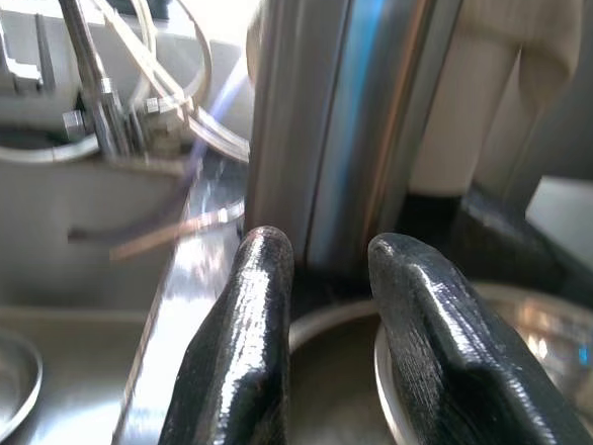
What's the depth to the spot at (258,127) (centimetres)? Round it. 26
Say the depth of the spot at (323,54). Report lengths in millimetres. 224
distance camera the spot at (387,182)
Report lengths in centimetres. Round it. 25
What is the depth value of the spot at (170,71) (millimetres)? 459
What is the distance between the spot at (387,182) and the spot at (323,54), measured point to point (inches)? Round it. 3
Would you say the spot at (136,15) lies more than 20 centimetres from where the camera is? yes
